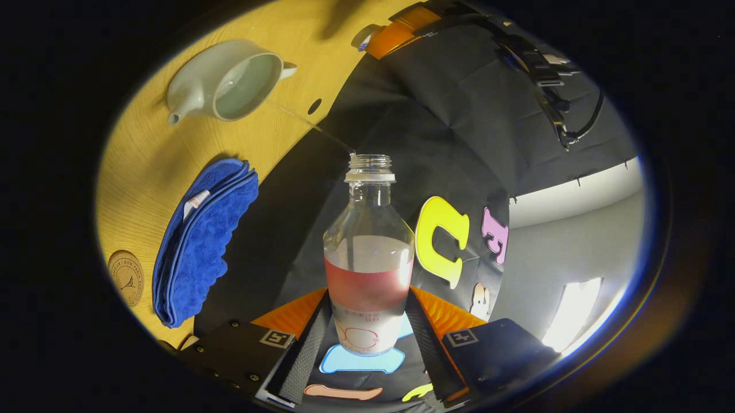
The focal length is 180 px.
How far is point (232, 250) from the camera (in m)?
0.333
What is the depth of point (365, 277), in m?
0.097
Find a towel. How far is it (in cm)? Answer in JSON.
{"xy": [213, 224], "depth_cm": 19.3}
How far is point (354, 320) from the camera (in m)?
0.107
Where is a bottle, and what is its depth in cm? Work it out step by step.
Location: (368, 237)
Edge pixels: (324, 255), (413, 255)
Span in the image = 413 − 324 = 89 px
Physical span ≈ 5.4 cm
Depth = focal length × physical span ÷ span in the image = 180 × 5.4 ÷ 89 = 10.9 cm
